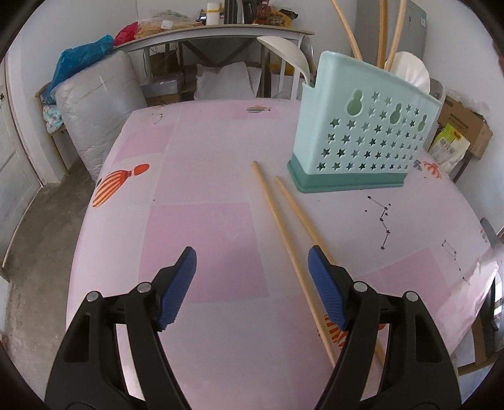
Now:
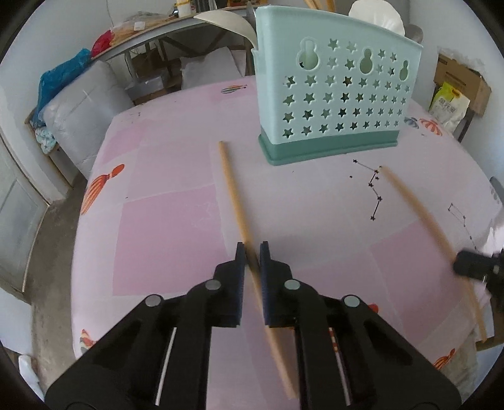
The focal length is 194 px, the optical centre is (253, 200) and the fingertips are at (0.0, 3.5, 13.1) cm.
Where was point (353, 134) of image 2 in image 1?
[371, 173]
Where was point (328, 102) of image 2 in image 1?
[359, 145]
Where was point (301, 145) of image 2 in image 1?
[329, 178]
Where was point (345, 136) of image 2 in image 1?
[364, 174]
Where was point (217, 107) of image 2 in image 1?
[243, 125]
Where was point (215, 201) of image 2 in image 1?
[250, 218]
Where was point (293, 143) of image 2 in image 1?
[322, 176]
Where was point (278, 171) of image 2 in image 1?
[307, 198]
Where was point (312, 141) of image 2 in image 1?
[338, 175]
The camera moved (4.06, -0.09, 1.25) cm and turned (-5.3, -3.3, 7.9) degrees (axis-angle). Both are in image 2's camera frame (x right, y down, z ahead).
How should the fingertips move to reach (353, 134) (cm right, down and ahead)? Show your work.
Match in image 1: (371, 173)
Lens distortion: too large to triangulate
Estimated depth ≈ 17.4 cm
Right of the camera ≈ 10.4 cm
Down from the camera ≈ -6.9 cm
Offset = (right, down, depth) - fingertips = (10.4, -6.9, 17.4) - (0.0, 3.5, 13.1) = (10.4, -10.4, 4.3) cm
Between the fingers? no
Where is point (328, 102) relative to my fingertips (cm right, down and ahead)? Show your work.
Match in image 1: (359, 145)
Lens distortion: too large to triangulate
Estimated depth ≈ 14.3 cm
Right of the camera ≈ 6.5 cm
Down from the camera ≈ -8.4 cm
Offset = (right, down, depth) - fingertips = (6.5, -8.4, 14.3) - (0.0, 3.5, 13.1) = (6.5, -11.9, 1.2) cm
Between the fingers? no
